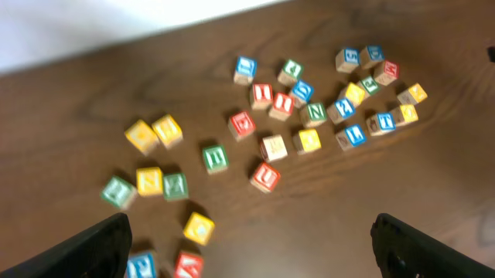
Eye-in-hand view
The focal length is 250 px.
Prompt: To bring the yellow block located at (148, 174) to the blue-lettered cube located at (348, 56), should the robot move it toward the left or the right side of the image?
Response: right

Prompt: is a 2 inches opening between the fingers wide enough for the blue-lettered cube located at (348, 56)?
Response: Yep

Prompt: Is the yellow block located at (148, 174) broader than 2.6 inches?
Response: Nope

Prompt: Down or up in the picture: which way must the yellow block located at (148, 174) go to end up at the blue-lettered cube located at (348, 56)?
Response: up

